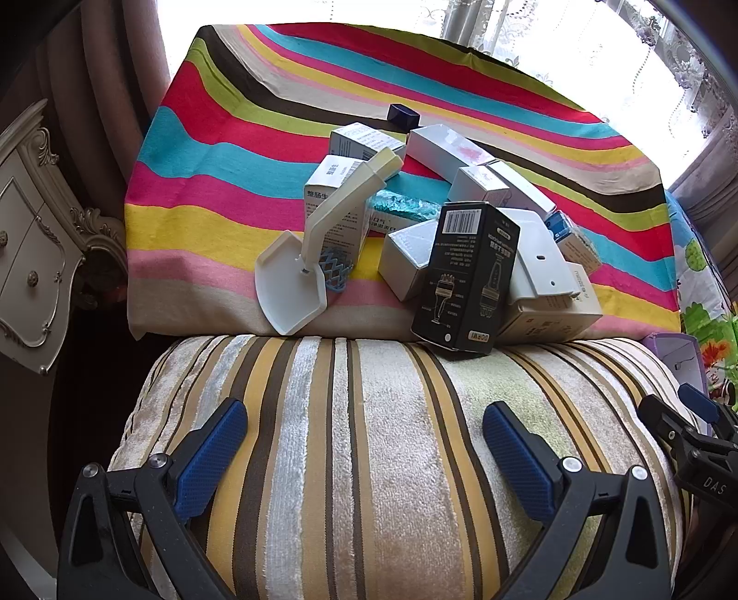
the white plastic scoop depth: 17.5 centimetres
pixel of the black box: (466, 277)
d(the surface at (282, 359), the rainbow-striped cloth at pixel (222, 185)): 17.7 centimetres
